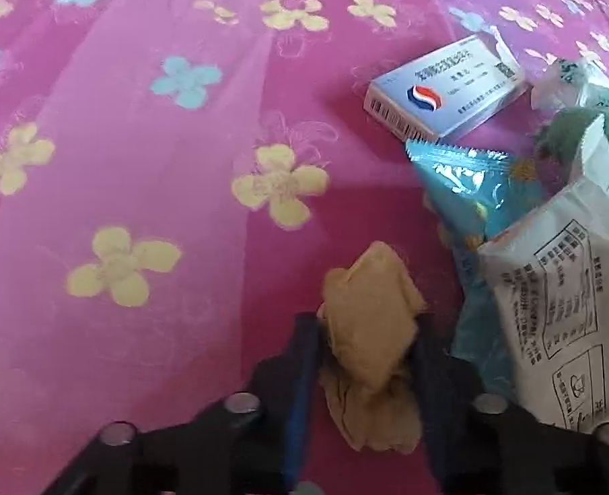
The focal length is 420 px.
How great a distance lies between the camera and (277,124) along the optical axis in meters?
0.190

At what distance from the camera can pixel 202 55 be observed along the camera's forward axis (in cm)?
20.5

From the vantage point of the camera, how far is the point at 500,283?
0.106 meters

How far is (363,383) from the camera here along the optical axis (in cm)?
11.3

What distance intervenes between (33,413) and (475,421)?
13.9 cm

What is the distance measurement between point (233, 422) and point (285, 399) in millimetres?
13

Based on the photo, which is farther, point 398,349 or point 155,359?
point 155,359

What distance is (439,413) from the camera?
7.8cm

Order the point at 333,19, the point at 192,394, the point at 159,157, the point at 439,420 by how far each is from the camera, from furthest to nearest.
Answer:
the point at 333,19, the point at 159,157, the point at 192,394, the point at 439,420

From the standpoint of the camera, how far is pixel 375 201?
0.582 feet

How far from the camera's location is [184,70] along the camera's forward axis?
7.81 inches

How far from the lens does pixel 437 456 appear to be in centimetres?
7.2

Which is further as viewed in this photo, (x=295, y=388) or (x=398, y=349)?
(x=398, y=349)

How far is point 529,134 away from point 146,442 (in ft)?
0.825

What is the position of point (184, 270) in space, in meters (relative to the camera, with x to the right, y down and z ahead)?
(-0.045, 0.009, 0.150)

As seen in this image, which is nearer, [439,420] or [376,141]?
[439,420]

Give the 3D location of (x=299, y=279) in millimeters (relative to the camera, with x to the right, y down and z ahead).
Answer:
(-2, 12, 156)

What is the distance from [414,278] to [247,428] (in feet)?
0.351

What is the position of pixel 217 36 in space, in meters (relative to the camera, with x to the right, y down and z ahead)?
(-0.054, -0.121, 0.215)

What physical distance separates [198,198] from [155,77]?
0.081 m

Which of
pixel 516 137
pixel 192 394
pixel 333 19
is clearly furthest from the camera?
pixel 333 19

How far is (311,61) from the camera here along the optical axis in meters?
0.216

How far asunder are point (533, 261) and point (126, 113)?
18.2 centimetres
